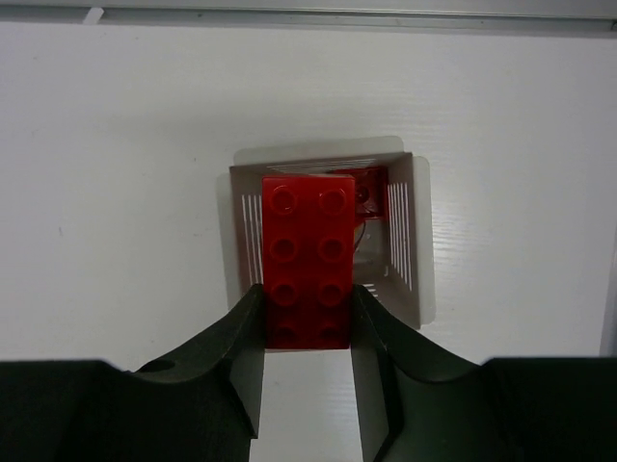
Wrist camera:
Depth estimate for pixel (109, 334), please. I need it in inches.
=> approximately 11.0 inches
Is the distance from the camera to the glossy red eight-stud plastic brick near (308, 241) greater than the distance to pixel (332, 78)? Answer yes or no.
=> no
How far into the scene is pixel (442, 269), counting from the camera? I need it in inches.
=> approximately 10.3 inches
